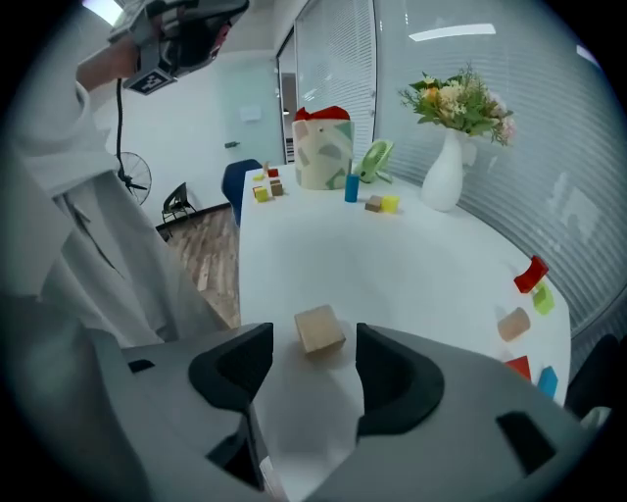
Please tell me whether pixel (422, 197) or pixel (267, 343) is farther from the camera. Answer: Pixel (422, 197)
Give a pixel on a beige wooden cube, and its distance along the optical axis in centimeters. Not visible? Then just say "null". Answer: (320, 329), 9.7cm
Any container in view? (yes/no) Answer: Yes
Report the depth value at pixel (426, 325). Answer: 11.6cm
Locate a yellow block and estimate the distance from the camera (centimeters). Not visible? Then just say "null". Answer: (389, 204), 28.2cm
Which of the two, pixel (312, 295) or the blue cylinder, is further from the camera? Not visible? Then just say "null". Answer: The blue cylinder
